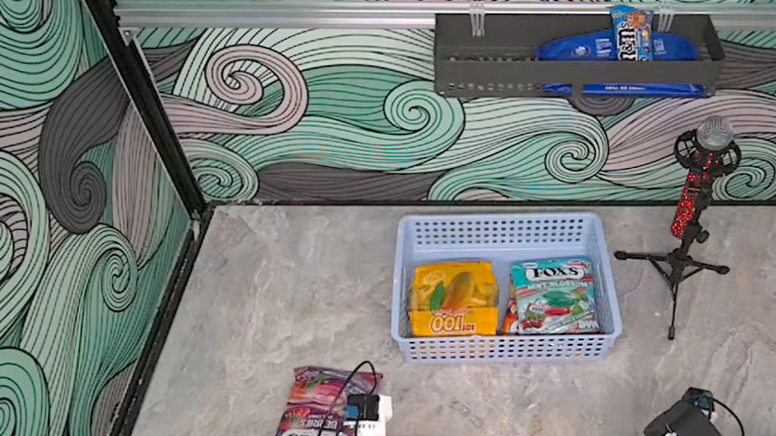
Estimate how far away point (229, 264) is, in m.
1.150
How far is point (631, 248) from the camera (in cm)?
117.6
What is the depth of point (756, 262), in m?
1.149
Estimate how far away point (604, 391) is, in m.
0.990
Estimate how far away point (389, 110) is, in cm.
113.5
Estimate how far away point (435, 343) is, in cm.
96.8
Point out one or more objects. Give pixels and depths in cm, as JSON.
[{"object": "small snack packet on shelf", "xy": [633, 24], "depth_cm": 92.9}, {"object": "red microphone on tripod", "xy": [711, 147], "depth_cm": 96.1}, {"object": "blue package on shelf", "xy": [575, 46], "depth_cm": 95.0}]
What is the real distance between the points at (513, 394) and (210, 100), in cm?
70.2
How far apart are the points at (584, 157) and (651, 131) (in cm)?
12.6
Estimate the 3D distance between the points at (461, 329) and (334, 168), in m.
0.446
